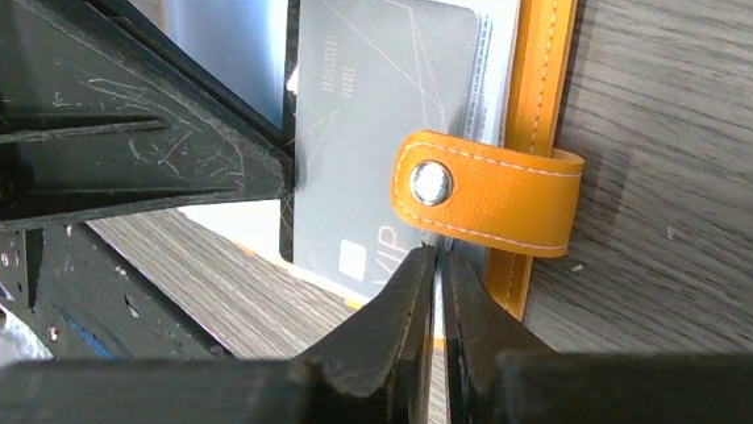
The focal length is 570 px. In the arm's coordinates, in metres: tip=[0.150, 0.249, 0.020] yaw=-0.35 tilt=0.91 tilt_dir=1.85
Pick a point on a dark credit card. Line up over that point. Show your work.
Dark credit card: pixel (385, 119)
Spot straight below the gripper: (453, 256)
Offset right in the image ≈ -0.011 m
Offset up in the image ≈ 0.037 m
Image right, in the arm's axes = (cos(yaw), sin(yaw)) = (cos(-0.35), sin(-0.35)) = (0.939, -0.343)
Image up, in the arm's axes = (-sin(yaw), cos(yaw)) = (0.343, 0.939)
Move = offset right · image right + offset up · image up = -0.011 · (0.939, -0.343) + 0.037 · (0.343, 0.939) = (0.002, 0.039) m
New position = tip + move = (0.150, 0.249) + (0.002, 0.039) = (0.152, 0.288) m
Length of the move = √(0.002² + 0.039²) = 0.039 m
Lined up already (within 0.02 m)? 0.039 ≥ 0.02, so no
